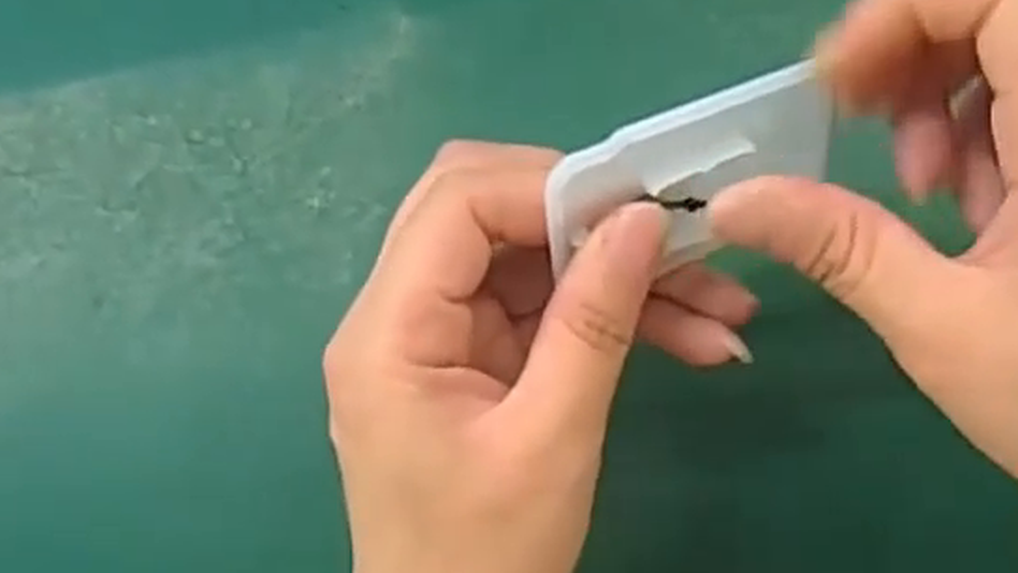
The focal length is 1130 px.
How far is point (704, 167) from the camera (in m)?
0.24
